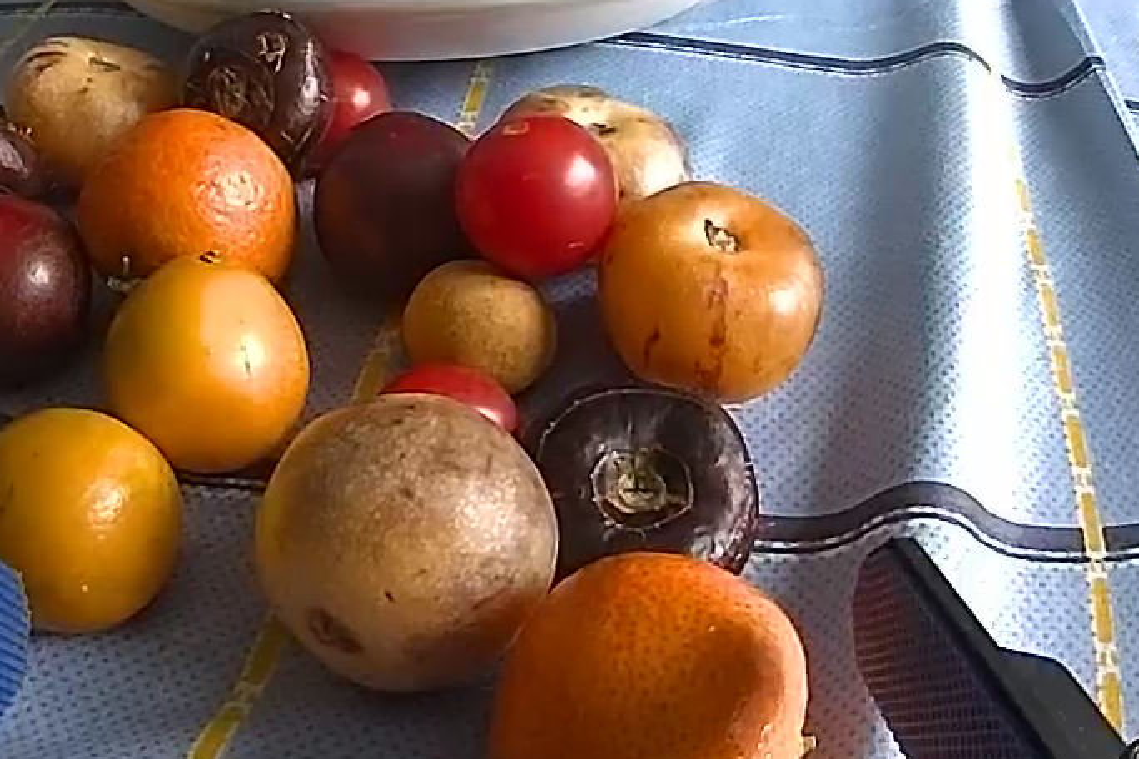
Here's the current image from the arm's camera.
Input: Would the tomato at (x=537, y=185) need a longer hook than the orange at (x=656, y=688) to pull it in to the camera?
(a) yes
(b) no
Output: a
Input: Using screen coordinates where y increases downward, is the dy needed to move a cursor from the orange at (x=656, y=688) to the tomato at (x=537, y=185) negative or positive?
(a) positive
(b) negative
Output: b
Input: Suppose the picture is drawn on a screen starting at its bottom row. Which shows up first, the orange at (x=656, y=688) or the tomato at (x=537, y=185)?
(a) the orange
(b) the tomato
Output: a
